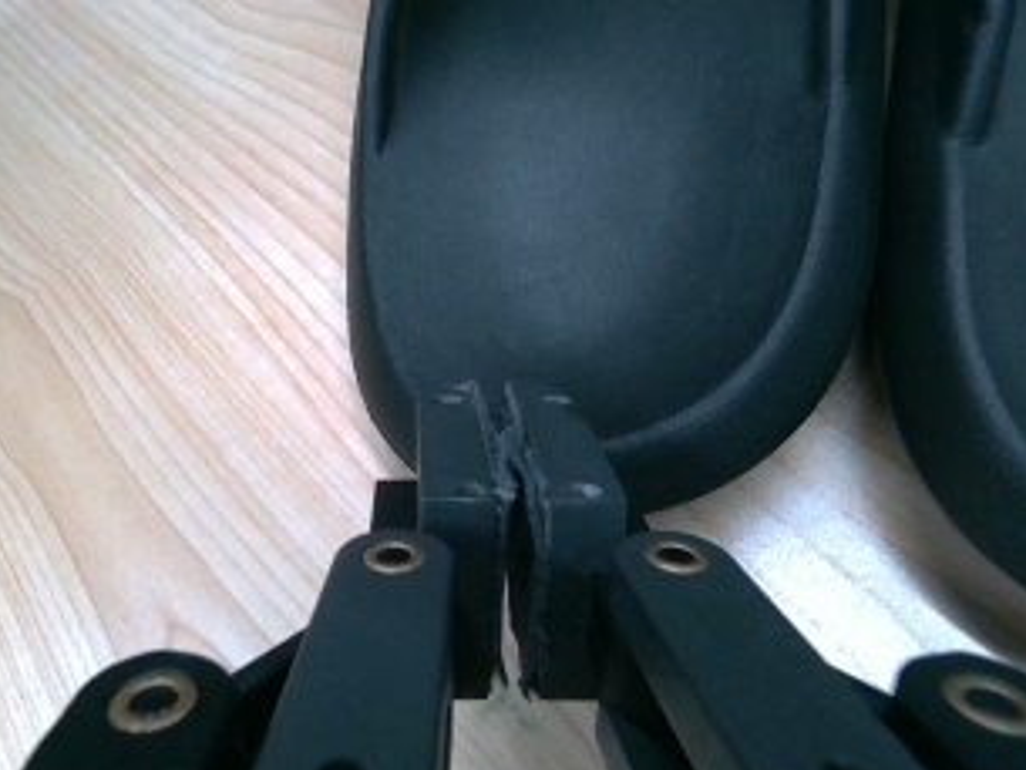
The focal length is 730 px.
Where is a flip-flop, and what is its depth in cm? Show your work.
Pixel: (613, 183)
Edge pixels: (351, 253), (872, 253)
Apparent size = 872 − 351 = 521 px
Actual size ≈ 8.2 cm
Distance from the camera = focal length × actual size / apparent size = 730 × 8.2 / 521 = 11.5 cm
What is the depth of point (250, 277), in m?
0.17
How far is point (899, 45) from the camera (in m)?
0.12
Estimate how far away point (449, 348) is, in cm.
11.1
